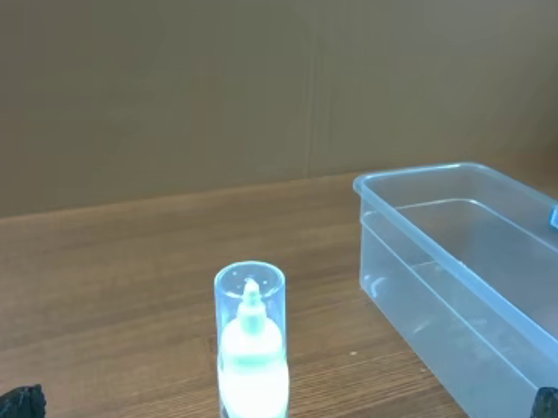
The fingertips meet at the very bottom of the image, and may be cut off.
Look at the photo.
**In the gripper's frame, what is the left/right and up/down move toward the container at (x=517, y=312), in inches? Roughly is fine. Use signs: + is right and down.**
4, 3

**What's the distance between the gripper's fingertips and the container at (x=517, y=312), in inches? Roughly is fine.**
7

